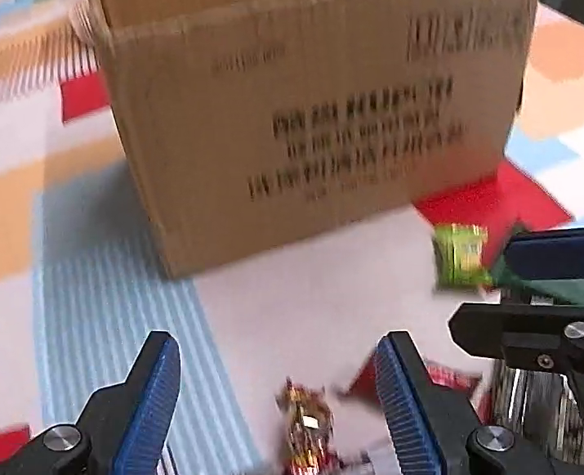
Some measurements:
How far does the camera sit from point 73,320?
26.5cm
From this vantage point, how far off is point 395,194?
30.0cm
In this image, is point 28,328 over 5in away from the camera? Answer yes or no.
Yes
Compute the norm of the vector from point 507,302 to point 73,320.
24.1cm
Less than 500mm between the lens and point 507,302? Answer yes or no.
Yes
